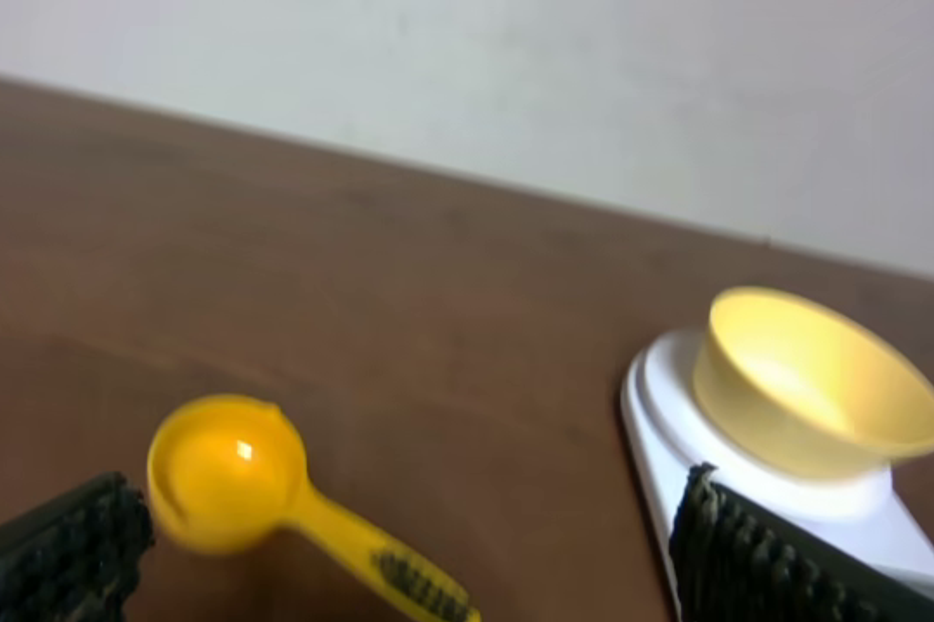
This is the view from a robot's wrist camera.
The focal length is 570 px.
Is the pixel column number of the bowl seen at (x=813, y=395) higher than that of the image's centre column?
a) no b) yes
Answer: b
Would a small pan to the left move the scale seen at (x=851, y=511) closer to the edge of the picture?
a) no b) yes
Answer: b
